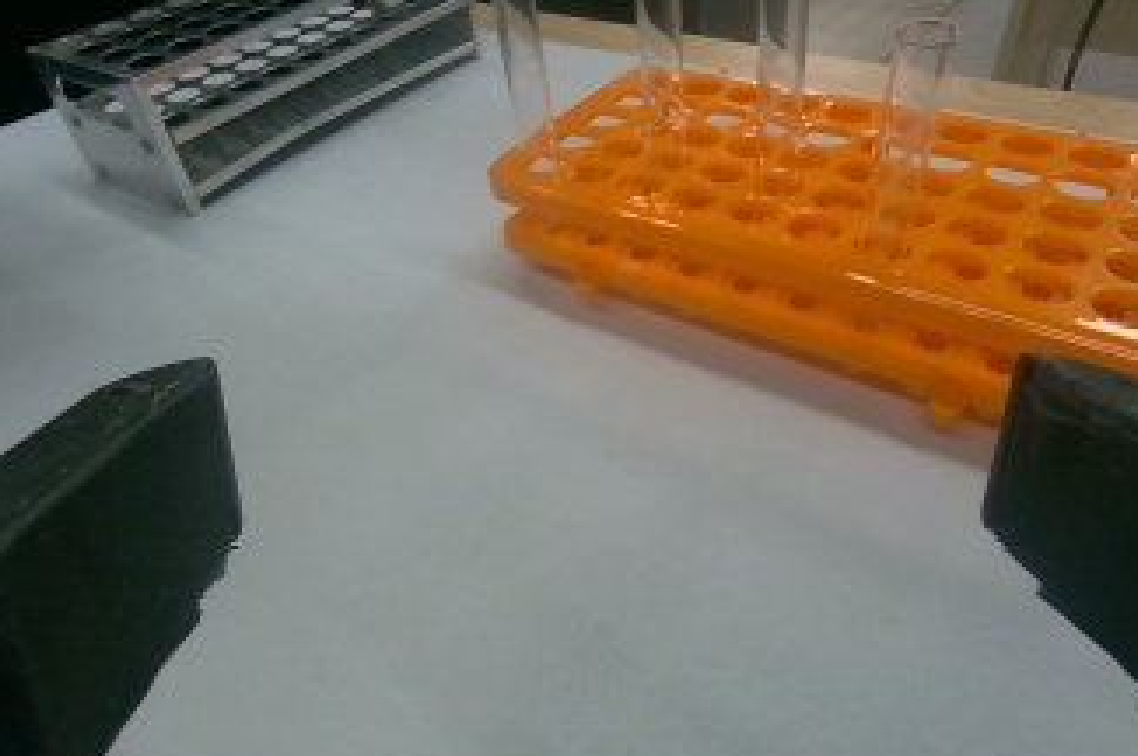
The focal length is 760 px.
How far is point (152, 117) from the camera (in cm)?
36.8
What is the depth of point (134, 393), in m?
0.07
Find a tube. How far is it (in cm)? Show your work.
Position in the image: (929, 33)
Opposite edges: (879, 253), (931, 18)
Span in pixels = √((931 - 879)² + (253 - 18)²) = 241 px
True span ≈ 6.8 cm
Distance from the camera = focal length · true span / span in pixels = 760 · 6.8 / 241 = 21.4 cm
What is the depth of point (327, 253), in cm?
36.1
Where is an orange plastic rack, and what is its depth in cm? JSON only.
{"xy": [1073, 236], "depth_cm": 23.5}
